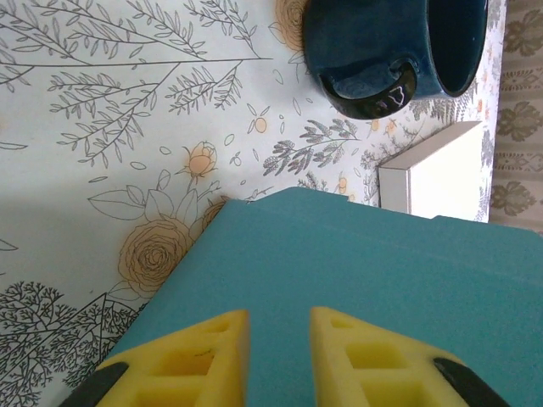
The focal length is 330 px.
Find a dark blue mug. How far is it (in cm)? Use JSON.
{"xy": [379, 54], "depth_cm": 18.2}
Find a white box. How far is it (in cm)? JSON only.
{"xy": [433, 180], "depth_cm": 32.2}
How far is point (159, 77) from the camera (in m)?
0.159
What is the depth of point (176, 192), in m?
0.173
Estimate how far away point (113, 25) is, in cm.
14.2
